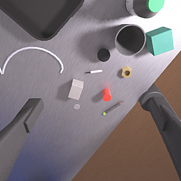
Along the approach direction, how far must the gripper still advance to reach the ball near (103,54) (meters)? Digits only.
0.320

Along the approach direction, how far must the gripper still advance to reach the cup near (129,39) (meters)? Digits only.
0.350

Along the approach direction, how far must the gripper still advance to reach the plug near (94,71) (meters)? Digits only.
0.350

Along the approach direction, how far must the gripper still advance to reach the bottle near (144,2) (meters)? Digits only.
0.235

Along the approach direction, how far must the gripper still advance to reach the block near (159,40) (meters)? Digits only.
0.309

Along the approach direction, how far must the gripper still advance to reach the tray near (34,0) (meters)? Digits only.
0.343

